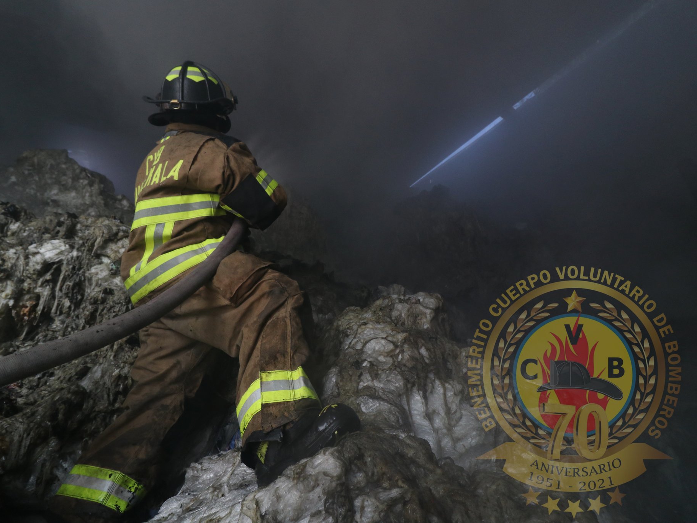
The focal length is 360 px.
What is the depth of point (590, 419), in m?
0.908
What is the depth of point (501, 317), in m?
1.001
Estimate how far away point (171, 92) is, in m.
1.463
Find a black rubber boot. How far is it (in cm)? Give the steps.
Position in the image: (304, 440)
Edge pixels: (255, 471), (352, 409)
Size in the image = sqrt((352 - 255)^2 + (471 - 409)^2) = 115 px
Physical size: about 28.1 cm
Distance = focal length * physical size / size in the image = 360 * 28.1 / 115 = 88.0 cm
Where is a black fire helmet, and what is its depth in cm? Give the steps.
Position in the image: (192, 93)
Edge pixels: (142, 99), (231, 89)
Size in the image = sqrt((231 - 142)^2 + (99 - 89)^2) = 90 px
Physical size: about 36.4 cm
Distance = focal length * physical size / size in the image = 360 * 36.4 / 90 = 145.6 cm
